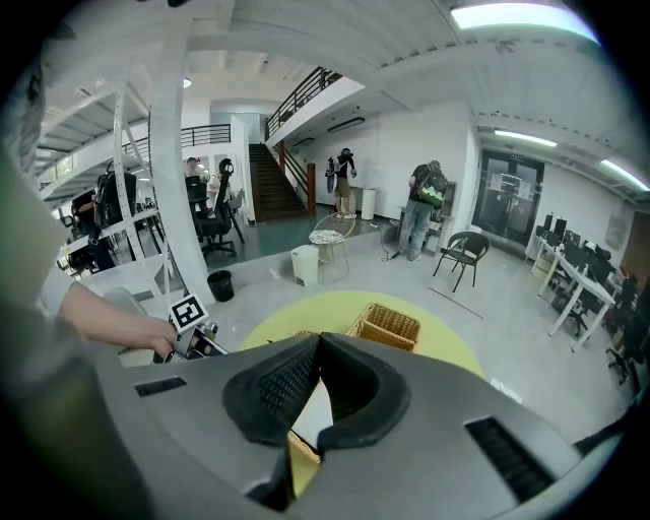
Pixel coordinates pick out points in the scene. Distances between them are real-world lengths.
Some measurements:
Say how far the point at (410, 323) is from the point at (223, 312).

1.65 meters

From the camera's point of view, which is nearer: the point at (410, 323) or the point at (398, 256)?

the point at (410, 323)

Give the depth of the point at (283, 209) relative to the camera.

3.84 meters

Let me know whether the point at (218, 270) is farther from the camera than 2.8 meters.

no

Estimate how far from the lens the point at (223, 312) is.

1.35 meters

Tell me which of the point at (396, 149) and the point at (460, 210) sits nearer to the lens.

the point at (460, 210)

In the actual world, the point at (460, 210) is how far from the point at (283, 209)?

3.95 meters

